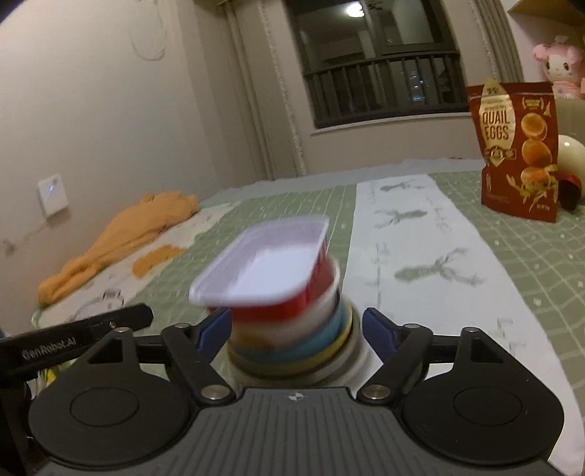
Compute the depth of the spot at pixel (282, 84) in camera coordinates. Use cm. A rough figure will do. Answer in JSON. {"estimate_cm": 210}
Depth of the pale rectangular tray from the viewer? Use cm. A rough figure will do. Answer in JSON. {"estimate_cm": 31}
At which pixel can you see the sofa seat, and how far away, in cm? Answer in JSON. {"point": null, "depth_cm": null}
